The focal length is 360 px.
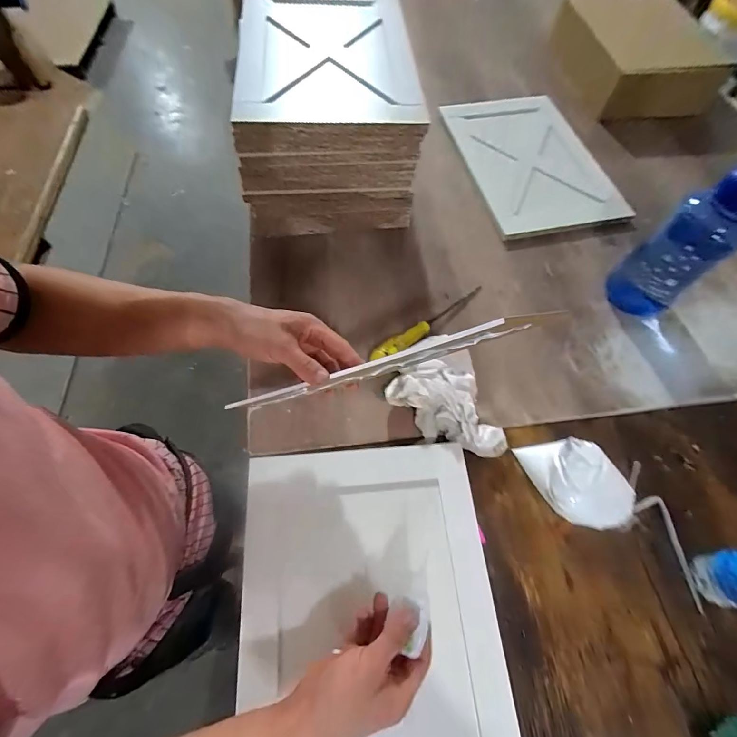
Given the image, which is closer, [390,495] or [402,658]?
[402,658]

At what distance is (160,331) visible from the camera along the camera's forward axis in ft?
1.242

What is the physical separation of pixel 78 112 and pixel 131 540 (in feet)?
6.473

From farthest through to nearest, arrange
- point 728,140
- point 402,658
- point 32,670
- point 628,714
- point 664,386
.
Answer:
point 728,140, point 664,386, point 628,714, point 402,658, point 32,670

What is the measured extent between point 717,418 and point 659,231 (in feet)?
1.038

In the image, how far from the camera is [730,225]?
0.507 m

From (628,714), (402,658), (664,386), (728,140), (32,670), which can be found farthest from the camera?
(728,140)

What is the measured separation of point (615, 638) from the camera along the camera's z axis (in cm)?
42.8

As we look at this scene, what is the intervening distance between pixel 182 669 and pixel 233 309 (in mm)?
597

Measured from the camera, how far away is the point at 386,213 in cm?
67.0

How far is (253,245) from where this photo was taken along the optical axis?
66.7 cm

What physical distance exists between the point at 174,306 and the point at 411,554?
0.401m

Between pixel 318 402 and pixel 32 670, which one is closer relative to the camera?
pixel 32 670

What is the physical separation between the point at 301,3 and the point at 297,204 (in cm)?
41.7

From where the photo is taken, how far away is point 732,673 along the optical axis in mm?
426

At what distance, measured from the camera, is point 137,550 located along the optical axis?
348 millimetres

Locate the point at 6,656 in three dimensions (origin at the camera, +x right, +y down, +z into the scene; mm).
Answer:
(-233, 186, 230)

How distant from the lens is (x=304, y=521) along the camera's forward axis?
45.7 centimetres

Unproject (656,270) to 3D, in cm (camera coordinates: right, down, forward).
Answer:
(47.3, -16.1, 59.1)

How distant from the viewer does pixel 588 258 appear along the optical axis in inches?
28.97

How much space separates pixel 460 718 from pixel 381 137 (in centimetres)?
74.7

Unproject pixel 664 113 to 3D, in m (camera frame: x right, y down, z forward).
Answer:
(0.876, -0.754, 1.066)

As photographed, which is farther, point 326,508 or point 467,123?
point 467,123
